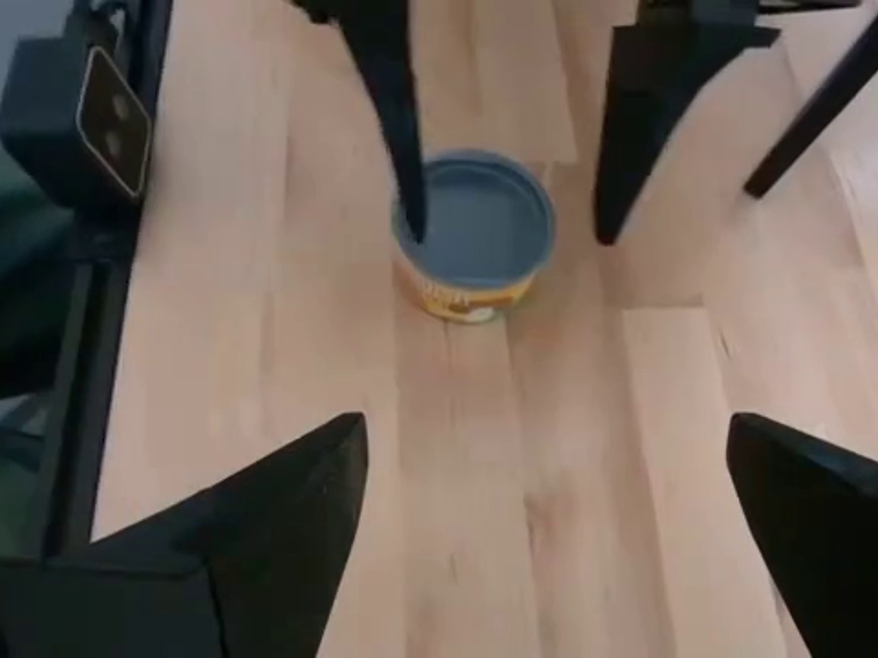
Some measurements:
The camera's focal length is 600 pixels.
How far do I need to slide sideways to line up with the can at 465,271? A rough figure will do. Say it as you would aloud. left two centimetres
